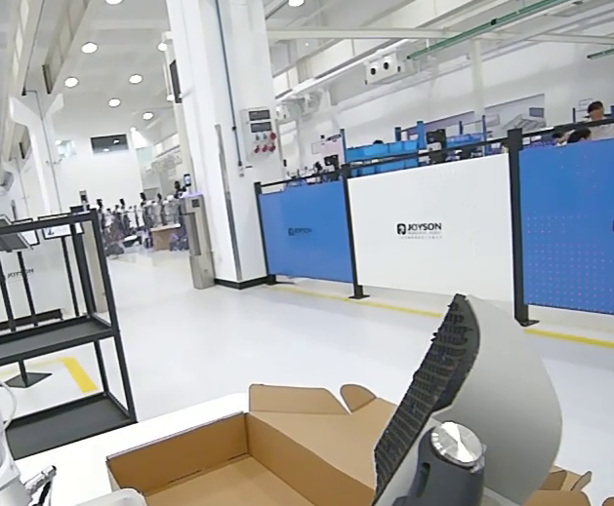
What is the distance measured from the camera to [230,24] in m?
2.916

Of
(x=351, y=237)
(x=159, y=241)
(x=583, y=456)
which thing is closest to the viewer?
(x=583, y=456)

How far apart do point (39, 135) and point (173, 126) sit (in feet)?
4.669

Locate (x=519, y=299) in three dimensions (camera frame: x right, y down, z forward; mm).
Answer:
(1164, 264, 2867)

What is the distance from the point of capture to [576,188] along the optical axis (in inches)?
101.44

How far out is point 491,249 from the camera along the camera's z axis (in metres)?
2.913

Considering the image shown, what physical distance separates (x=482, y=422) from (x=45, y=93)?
584.5cm

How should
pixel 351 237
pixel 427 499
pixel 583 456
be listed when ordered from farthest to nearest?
pixel 351 237 > pixel 583 456 > pixel 427 499

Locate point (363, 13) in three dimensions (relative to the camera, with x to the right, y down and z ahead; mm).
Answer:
(588, -2664, 5558)

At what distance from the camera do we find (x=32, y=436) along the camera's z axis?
1.248 m

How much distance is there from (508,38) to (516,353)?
569.8 cm

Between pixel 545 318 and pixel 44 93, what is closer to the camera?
pixel 545 318

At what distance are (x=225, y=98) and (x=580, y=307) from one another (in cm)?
233.4

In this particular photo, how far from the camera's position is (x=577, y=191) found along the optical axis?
2573 millimetres

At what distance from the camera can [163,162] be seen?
189.00 inches

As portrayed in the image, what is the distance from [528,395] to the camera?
0.092 metres

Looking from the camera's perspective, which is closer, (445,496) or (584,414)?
(445,496)

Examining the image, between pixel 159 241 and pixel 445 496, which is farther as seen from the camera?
pixel 159 241

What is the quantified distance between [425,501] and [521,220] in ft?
9.644

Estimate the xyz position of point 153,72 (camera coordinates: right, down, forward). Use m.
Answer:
(-1.650, -1.941, 4.941)

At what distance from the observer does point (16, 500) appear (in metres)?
0.315

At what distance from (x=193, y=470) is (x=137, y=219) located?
178.44 inches

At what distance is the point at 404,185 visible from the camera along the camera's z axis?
318.0 cm
